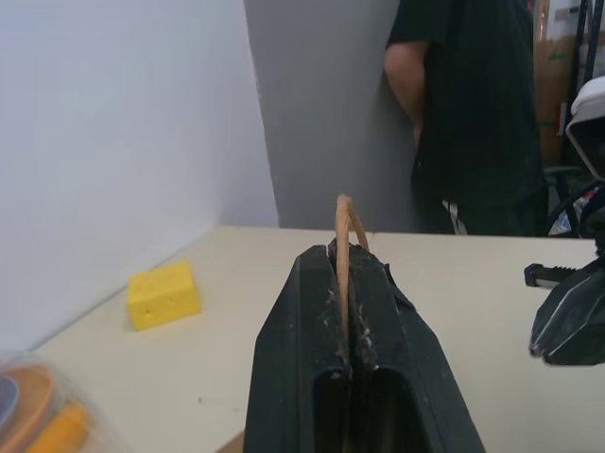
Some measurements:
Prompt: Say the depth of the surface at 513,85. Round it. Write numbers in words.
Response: Thirty-five inches.

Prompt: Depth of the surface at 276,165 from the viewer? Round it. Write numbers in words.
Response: Forty-two inches.

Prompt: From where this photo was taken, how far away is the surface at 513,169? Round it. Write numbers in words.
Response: Thirty-six inches.

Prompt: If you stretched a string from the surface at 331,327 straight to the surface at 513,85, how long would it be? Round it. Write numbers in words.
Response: Forty inches.

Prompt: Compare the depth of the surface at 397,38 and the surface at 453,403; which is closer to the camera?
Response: The surface at 453,403.

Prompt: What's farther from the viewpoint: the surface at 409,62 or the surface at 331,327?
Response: The surface at 409,62.

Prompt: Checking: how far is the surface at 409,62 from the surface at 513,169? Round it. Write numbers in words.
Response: Fourteen inches.

